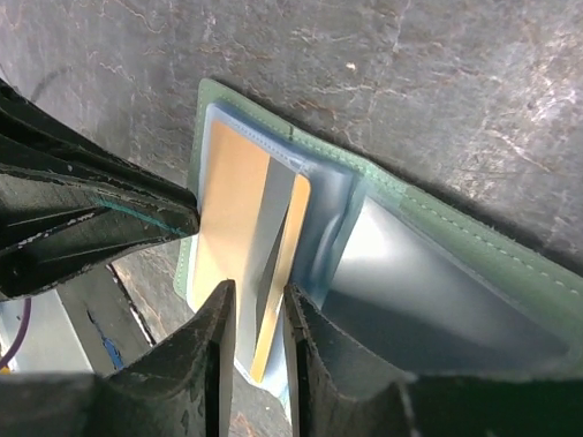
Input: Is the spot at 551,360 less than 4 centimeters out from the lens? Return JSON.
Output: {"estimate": false}
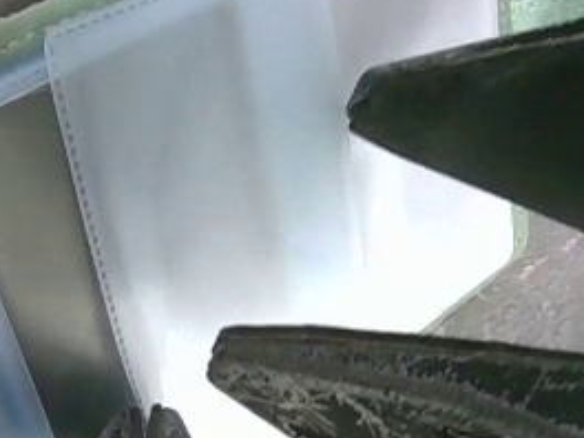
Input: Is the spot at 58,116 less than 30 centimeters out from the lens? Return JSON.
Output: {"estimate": true}
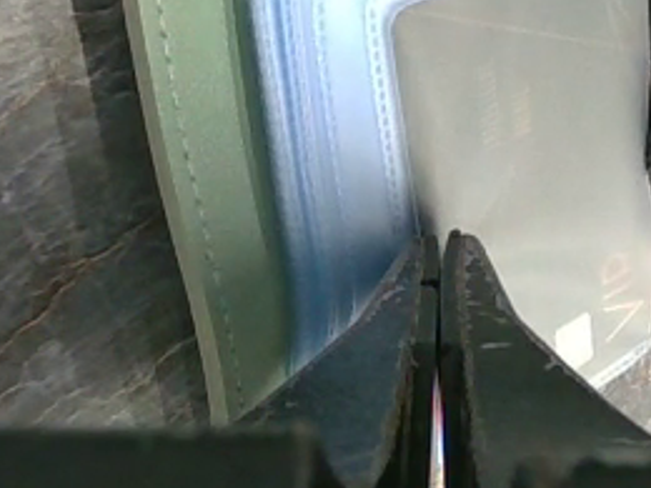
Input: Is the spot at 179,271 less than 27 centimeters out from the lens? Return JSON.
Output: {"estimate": true}
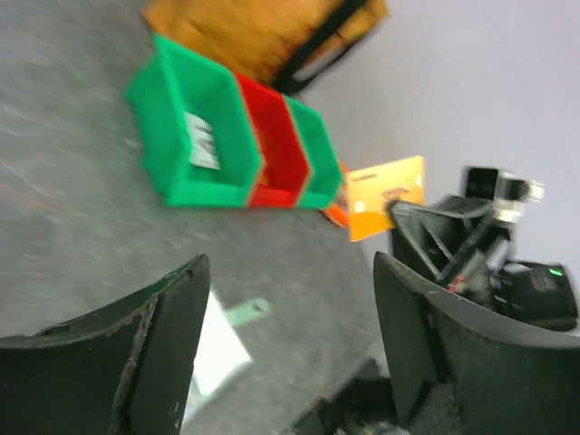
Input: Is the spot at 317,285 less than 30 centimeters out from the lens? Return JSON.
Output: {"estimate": false}
